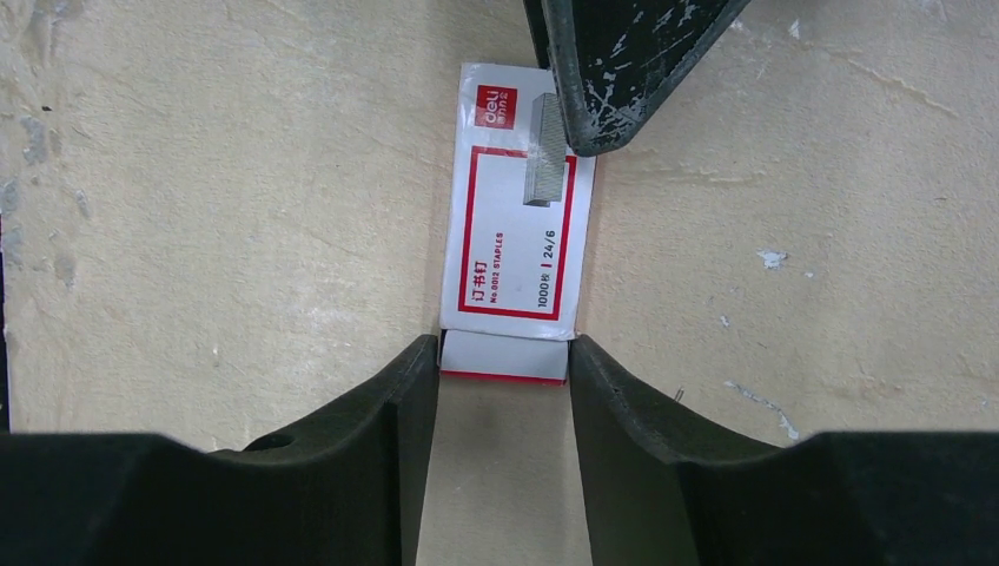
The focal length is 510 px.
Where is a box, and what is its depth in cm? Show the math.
Pixel: (522, 191)
Edges: (505, 378), (532, 69)
Apparent size = √((532 - 505)² + (378 - 69)²) = 310 px
True size ≈ 8.6 cm
Distance = focal length × true size / apparent size = 510 × 8.6 / 310 = 14.1 cm
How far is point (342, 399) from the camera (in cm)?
9.6
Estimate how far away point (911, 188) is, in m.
0.148
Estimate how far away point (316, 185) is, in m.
0.146
